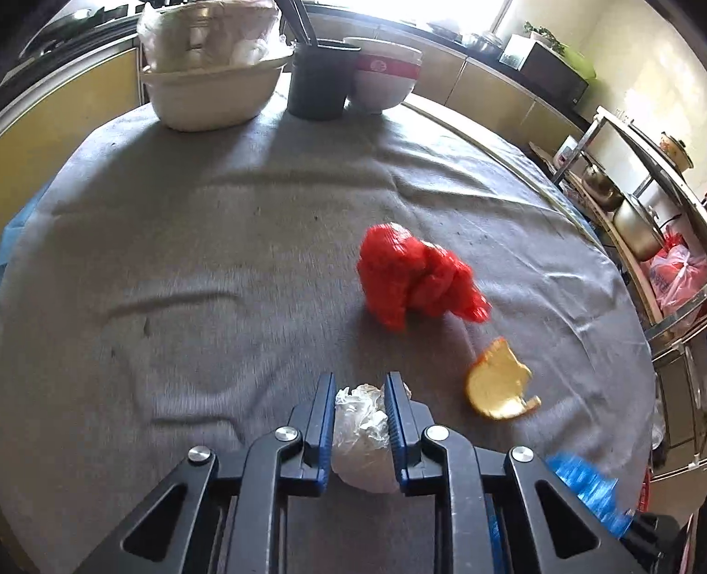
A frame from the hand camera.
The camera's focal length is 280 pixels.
### From where this photo was taken, how far away is the crumpled white plastic wad at (363, 434)?
approx. 98 mm

### What's nearer the camera in this picture, the white basin at (210, 91) or the red-and-white bowl at (387, 75)?
the white basin

### What depth would a depth sensor at the camera report for the dark cup at (318, 79)?
approx. 268 mm

### Say the depth of point (368, 381).
approx. 147 mm

### Given the orange peel at (498, 388) and point (408, 89), return the one farther from the camera.
point (408, 89)

### How far from the camera would you say the table at (173, 250) is?
approx. 161 mm

### Give the depth of point (351, 254) relative to the camera.
approx. 194 mm

### What is the distance between point (351, 254) and the crumpled white plastic wad at (363, 434), measured point to point?
approx. 124 mm

